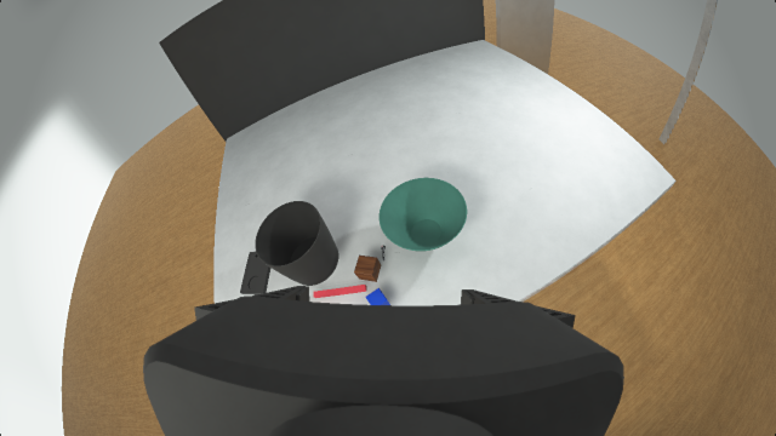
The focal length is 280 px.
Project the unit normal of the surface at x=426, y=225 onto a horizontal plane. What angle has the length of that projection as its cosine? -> around 88 deg
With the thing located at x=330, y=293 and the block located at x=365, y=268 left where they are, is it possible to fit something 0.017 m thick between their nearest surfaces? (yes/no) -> no
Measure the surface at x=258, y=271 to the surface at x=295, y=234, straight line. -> around 0.119 m
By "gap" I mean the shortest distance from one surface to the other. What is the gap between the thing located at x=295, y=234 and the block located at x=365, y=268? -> around 0.049 m
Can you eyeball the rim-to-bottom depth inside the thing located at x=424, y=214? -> around 0.069 m
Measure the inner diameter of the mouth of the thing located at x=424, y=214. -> around 0.149 m
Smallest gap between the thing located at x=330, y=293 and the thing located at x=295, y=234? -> around 0.015 m
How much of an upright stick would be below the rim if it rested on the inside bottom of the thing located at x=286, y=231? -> around 0.109 m
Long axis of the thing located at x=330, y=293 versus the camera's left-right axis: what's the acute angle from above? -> around 5 deg
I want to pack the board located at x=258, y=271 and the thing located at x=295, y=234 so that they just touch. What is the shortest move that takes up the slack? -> around 0.047 m
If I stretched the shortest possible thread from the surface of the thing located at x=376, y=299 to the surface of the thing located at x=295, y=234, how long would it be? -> around 0.091 m
